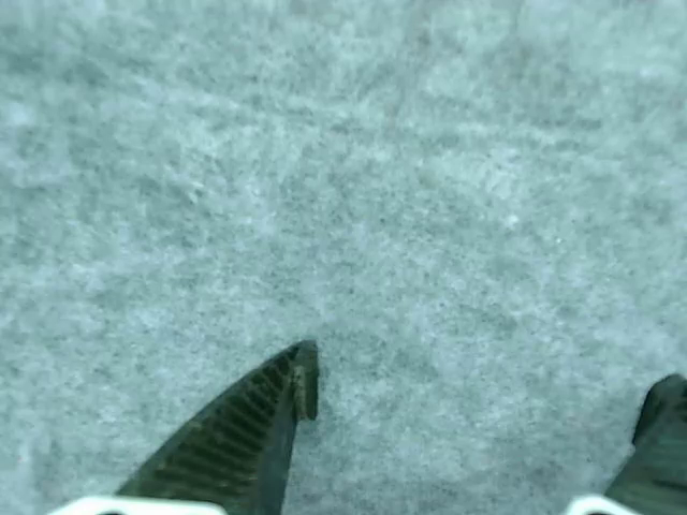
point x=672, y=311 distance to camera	4.6 inches
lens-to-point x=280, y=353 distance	4.4 inches
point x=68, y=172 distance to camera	4.4 inches
